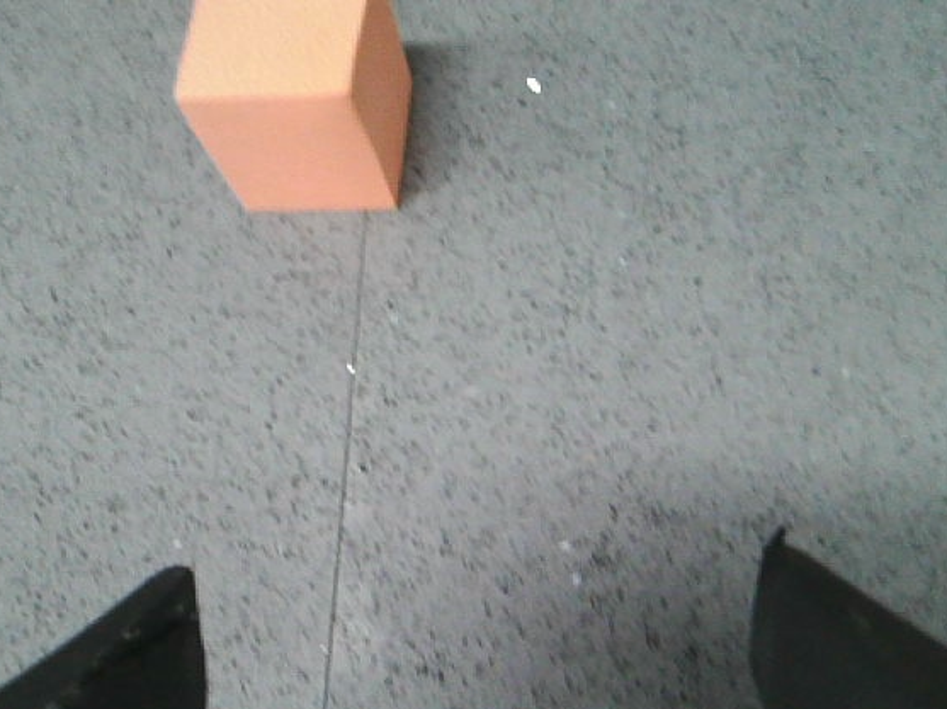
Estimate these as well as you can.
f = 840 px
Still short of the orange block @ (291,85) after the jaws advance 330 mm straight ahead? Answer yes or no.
No.
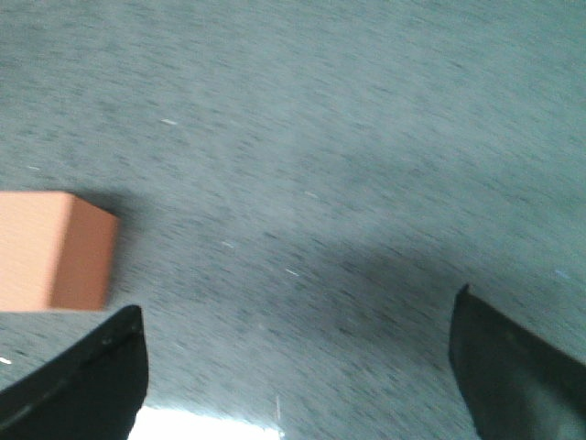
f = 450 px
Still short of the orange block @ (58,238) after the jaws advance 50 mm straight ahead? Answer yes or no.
Yes.
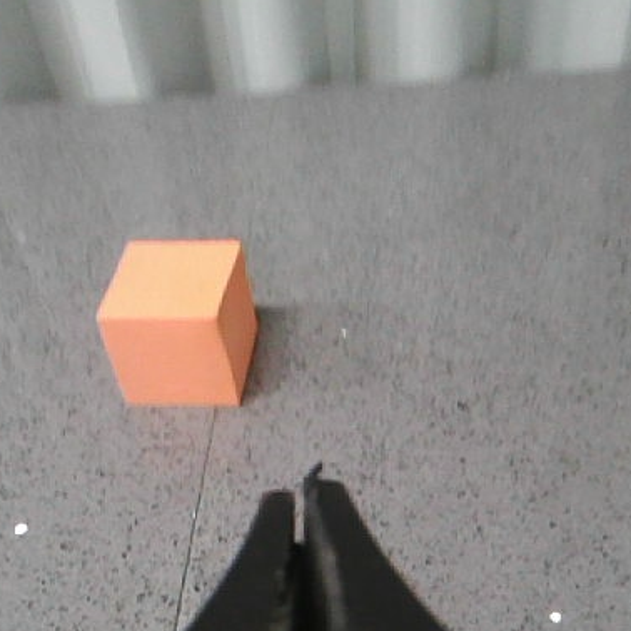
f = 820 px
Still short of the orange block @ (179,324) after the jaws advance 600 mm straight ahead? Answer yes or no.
No.
